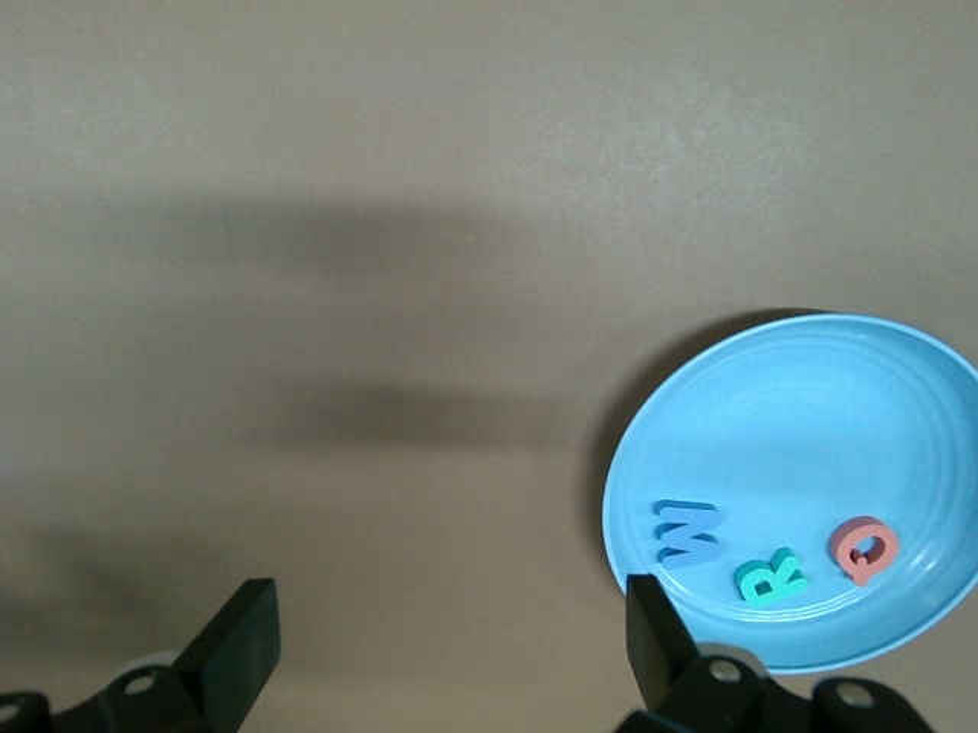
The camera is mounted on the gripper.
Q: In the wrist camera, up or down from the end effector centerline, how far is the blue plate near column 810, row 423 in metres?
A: 0.016 meters up in the tool frame.
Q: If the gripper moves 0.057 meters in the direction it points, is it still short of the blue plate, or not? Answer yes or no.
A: Yes.
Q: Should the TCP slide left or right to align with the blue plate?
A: It's right for the blue plate.
